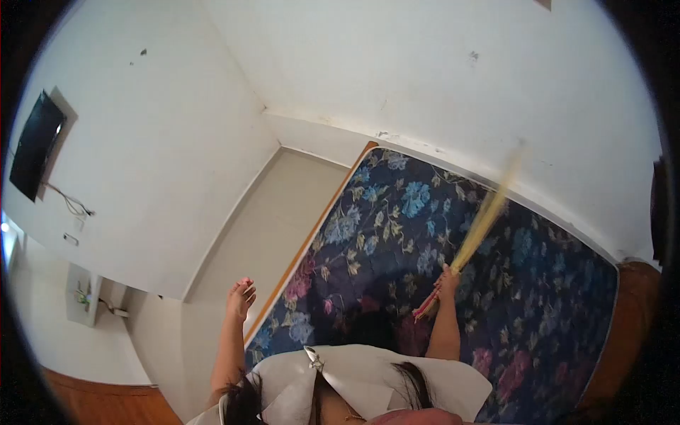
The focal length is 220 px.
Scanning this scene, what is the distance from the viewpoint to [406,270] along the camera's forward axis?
33.80 inches

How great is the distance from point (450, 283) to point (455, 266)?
0.182 ft

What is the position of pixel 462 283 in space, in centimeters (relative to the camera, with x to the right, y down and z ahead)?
(52.6, 30.1, 76.5)

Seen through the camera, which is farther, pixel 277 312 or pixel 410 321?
pixel 277 312

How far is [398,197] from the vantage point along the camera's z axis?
3.234ft

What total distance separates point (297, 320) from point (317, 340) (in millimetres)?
127

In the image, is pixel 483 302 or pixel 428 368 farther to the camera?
pixel 483 302

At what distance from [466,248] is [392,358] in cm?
49.9

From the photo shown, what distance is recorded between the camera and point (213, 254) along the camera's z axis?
1.849 metres

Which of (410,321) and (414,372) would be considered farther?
(410,321)

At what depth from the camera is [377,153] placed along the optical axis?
3.704ft

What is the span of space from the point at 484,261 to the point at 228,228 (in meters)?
2.041

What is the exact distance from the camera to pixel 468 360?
0.623 m

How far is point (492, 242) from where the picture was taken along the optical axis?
0.793 meters

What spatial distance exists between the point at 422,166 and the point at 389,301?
0.679 m

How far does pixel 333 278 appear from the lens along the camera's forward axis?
0.918 metres

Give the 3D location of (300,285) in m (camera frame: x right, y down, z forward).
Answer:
(-0.164, 0.331, 0.928)

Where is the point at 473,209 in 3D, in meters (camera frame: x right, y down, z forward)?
(0.629, -0.009, 0.862)

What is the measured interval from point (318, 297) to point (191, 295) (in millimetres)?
1648

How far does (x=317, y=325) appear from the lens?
0.849 m

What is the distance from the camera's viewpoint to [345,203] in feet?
3.409
